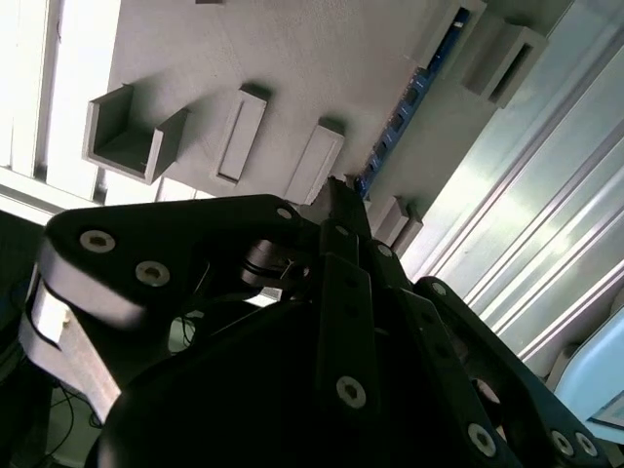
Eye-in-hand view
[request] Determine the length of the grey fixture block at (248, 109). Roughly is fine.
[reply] Looks like 5 centimeters.
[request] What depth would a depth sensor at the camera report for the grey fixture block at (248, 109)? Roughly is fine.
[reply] The camera is 21 centimeters from the grey fixture block at (248, 109).
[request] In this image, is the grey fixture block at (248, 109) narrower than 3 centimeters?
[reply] yes
